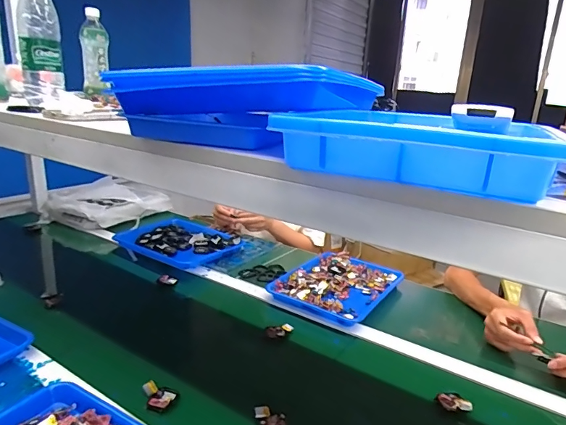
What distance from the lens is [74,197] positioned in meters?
1.356

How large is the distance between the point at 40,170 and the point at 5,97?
0.628m

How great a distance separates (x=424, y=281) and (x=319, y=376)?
1.891 meters

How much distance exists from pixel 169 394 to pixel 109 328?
1275 mm

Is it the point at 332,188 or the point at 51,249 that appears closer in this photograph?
the point at 332,188

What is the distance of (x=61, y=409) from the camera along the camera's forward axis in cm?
58.7

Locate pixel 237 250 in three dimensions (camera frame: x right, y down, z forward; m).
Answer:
(-0.126, 0.107, 1.145)

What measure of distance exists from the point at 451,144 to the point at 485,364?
2.154 feet

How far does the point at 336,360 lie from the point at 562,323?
2.010 ft

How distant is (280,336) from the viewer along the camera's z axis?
0.803m

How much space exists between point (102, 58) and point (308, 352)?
0.818 metres

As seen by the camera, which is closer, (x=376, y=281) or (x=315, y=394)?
(x=315, y=394)

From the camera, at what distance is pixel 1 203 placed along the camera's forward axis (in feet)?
5.868

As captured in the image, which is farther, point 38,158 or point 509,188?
point 38,158

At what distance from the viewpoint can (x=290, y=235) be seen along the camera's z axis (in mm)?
1280

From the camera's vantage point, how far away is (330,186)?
1.100 feet

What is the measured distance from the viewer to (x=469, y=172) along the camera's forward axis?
0.272 metres

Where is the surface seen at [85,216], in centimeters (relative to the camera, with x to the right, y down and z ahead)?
(-58.8, 1.2, 124.9)

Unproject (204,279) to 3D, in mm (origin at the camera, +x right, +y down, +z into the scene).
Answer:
(-194, 166, 1014)

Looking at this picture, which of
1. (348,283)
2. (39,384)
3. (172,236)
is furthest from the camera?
(172,236)

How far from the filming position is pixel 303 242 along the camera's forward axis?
51.35 inches

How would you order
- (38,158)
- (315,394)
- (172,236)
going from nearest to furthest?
(315,394), (172,236), (38,158)

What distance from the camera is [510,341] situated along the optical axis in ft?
2.403
